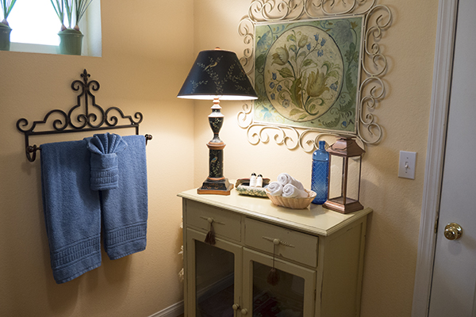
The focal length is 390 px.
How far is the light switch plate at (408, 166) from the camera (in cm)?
157.5
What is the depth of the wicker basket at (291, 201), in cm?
163.6
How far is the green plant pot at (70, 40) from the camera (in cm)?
184.0
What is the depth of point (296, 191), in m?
1.60
